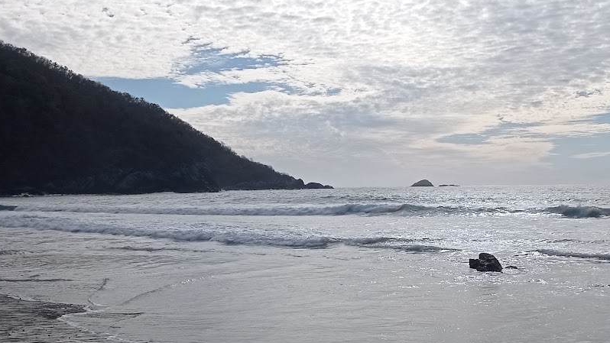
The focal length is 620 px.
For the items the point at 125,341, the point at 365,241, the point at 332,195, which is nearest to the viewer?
the point at 125,341

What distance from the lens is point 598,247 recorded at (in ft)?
59.2

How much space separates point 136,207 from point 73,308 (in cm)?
3683

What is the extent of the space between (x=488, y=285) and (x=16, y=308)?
8.34 meters

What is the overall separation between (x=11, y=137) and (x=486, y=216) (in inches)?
2425

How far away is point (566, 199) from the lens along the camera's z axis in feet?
180

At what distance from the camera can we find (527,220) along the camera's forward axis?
30700 millimetres

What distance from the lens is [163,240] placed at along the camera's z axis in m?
24.0

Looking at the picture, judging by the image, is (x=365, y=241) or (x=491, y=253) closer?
(x=491, y=253)

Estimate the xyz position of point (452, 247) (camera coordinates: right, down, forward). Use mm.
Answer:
(4639, 2354, 18878)

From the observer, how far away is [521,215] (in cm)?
3415

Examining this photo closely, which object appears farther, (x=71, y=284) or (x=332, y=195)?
(x=332, y=195)

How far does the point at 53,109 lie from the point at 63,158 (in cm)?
665

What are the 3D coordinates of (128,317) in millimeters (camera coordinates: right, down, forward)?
(-2616, 2197, 9734)

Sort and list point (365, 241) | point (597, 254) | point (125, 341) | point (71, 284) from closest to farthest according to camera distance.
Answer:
point (125, 341), point (71, 284), point (597, 254), point (365, 241)

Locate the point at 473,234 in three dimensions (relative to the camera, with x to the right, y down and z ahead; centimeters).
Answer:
(646, 242, 2300)

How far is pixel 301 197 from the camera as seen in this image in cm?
6720

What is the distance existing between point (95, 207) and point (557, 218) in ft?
104

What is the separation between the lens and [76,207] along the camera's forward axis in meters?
46.0

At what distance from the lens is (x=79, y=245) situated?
22.0m

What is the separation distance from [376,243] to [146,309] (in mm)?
11499

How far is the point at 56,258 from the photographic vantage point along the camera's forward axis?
18135 mm
